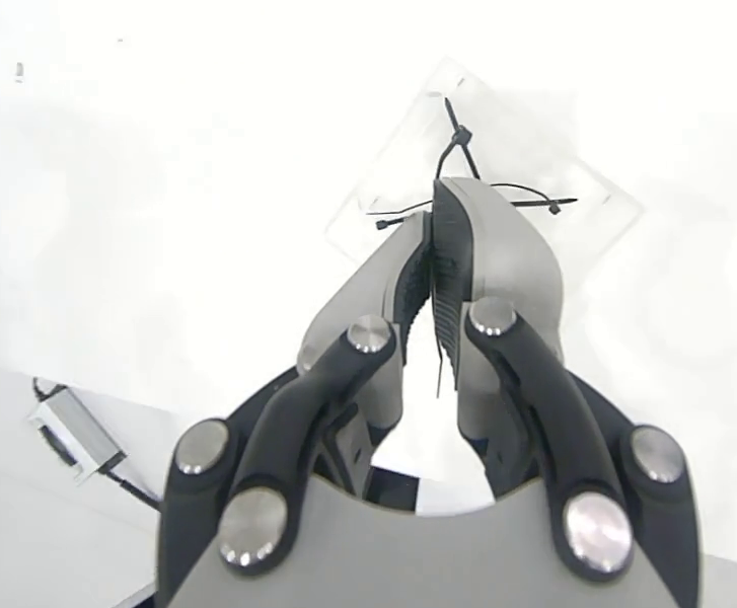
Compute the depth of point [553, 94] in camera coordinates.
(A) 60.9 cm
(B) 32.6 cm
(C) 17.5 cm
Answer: C
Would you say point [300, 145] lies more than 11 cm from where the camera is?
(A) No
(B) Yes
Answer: B
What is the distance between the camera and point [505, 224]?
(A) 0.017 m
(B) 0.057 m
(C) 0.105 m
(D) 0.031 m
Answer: C
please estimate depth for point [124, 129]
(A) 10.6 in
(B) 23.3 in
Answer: A
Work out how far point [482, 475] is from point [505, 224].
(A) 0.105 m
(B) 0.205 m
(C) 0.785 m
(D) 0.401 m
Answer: B
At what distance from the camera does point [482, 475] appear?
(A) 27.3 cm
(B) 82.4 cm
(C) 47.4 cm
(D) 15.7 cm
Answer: A
